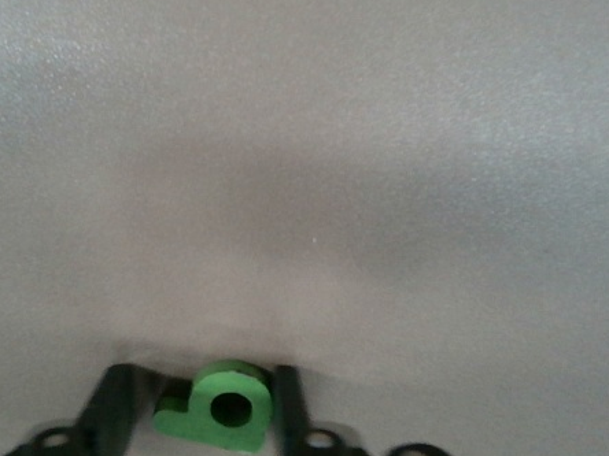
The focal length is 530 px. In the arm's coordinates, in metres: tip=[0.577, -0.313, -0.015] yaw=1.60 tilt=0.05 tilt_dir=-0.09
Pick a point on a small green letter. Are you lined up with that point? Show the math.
Small green letter: at (220, 407)
Going straight down, the gripper lands at: (201, 415)
Offset right in the picture: about 0.007 m
Offset up in the picture: about 0.010 m
Picture right, in the arm's axes = (cos(yaw), sin(yaw)) = (cos(1.60), sin(1.60)) = (-0.029, 1.000)
Picture up, in the arm's axes = (-sin(yaw), cos(yaw)) = (-1.000, -0.029)
Move = offset right * picture right + offset up * picture up = 0.007 * (-0.029, 1.000) + 0.010 * (-1.000, -0.029) = (-0.010, 0.007) m
Target = tip + move = (0.577, -0.313) + (-0.010, 0.007) = (0.567, -0.306) m
Length of the move = sqrt((-0.010)^2 + 0.007^2) = 0.012 m
Lined up (within 0.02 m)? 0.012 < 0.02, so yes
